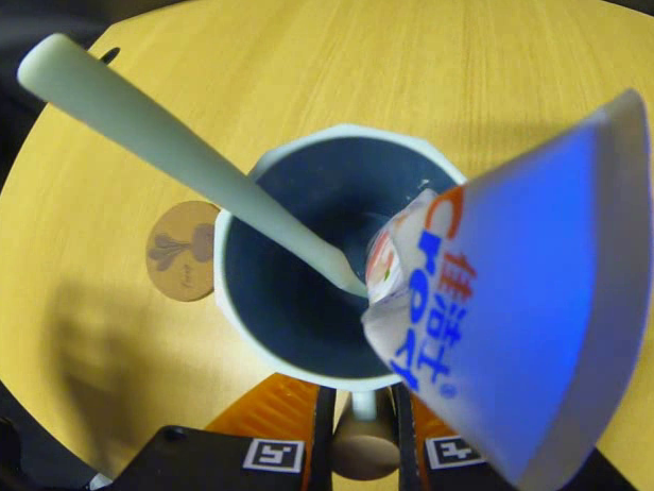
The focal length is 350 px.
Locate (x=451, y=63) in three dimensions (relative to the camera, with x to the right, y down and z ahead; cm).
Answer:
(9.8, -16.4, 22.3)

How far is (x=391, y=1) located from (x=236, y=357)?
15.28 inches

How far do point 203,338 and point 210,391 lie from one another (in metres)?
0.044

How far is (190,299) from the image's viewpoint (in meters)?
0.230

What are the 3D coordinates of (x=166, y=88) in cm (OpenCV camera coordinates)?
(-17.7, -18.0, 29.7)

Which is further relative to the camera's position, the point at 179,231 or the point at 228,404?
the point at 179,231

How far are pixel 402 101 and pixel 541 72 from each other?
0.412 ft

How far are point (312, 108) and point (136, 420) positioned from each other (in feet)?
1.085

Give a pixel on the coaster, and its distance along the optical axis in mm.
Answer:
(186, 251), 240 mm

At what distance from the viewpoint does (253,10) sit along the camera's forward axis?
305mm

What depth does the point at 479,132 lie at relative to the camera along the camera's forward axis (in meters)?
0.205

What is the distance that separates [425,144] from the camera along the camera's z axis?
9.1cm

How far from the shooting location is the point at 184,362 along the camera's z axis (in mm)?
221

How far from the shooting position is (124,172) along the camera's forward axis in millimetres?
279

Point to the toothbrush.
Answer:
(178, 147)

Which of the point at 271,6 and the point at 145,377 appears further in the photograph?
the point at 271,6

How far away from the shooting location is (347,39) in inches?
10.02

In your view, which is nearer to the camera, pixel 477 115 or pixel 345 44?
pixel 477 115

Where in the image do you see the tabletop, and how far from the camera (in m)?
[486,58], 0.216 m

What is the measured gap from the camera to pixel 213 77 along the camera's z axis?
11.10 inches

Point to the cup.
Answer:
(281, 302)
